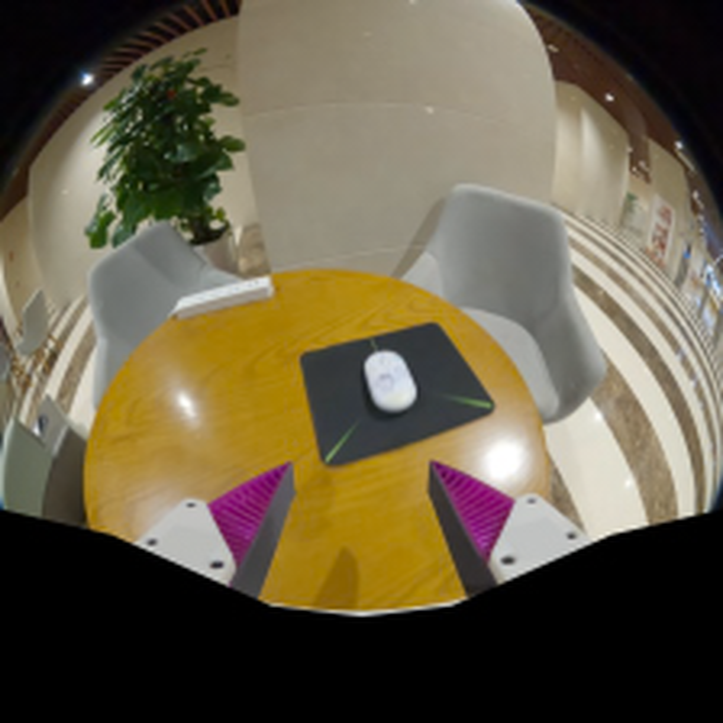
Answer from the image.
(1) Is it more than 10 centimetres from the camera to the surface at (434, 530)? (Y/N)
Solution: Y
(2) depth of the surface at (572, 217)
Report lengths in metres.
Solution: 3.834
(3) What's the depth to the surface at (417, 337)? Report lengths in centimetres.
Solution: 46.9
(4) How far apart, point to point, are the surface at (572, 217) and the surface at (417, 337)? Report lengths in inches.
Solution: 236.7
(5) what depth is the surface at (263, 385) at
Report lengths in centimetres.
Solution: 41.5
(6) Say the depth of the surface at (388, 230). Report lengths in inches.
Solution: 40.5
